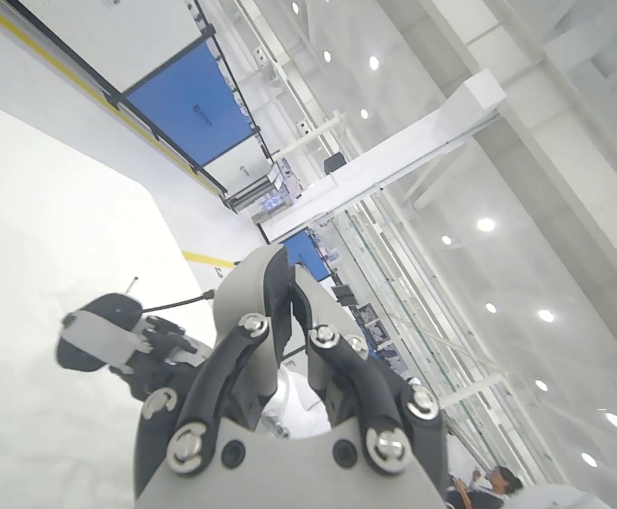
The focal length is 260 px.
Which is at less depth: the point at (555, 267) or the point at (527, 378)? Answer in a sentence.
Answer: The point at (555, 267) is in front.
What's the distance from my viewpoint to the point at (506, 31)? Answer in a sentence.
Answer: The depth is 2.73 m.
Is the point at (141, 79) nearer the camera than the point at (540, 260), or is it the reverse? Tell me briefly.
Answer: the point at (141, 79)
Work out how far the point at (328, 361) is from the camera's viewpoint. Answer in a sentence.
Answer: I'd say 0.08 m.
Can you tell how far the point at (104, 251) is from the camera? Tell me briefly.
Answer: 0.40 m, roughly.
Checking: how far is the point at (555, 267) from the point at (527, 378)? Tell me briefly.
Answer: About 1.74 m.
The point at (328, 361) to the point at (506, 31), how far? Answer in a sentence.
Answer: It's about 3.95 m.
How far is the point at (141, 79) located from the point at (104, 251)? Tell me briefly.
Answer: 1.65 m or so.
